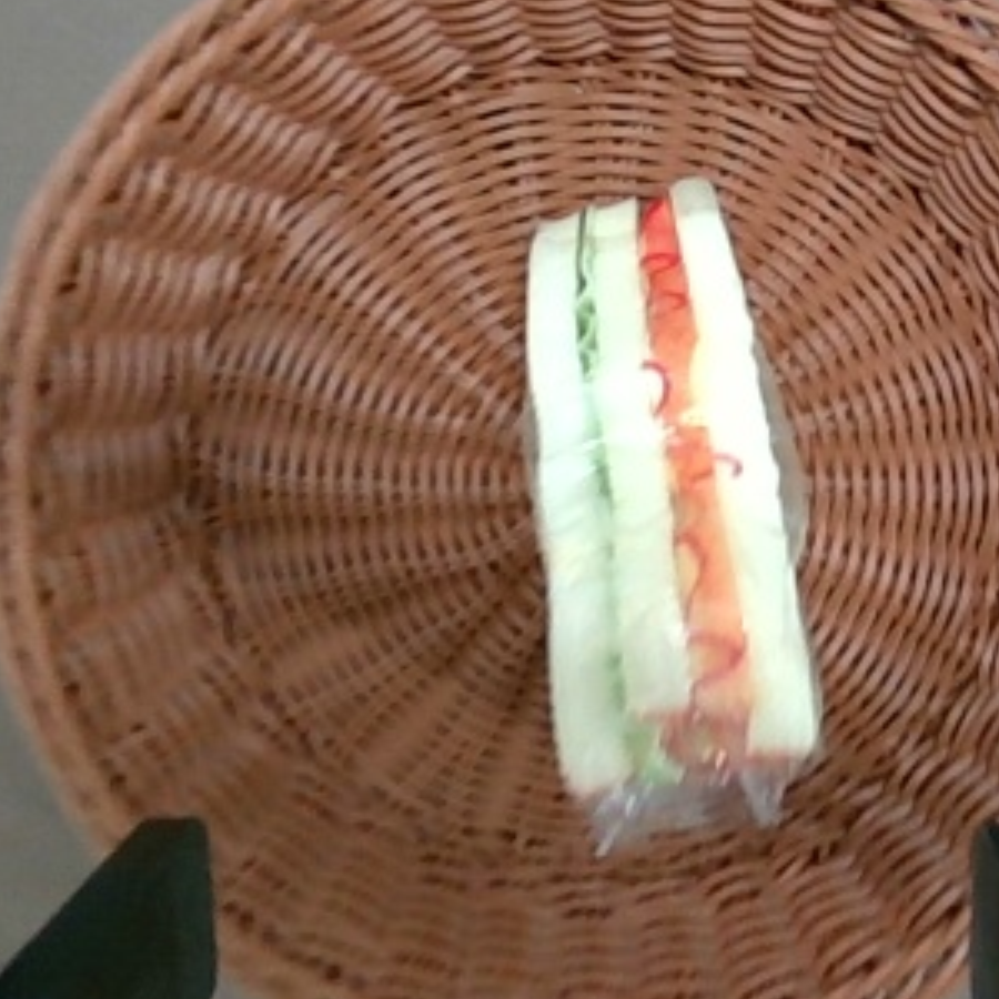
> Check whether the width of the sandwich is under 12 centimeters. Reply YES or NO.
YES
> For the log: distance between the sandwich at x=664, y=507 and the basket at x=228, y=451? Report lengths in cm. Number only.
14.7
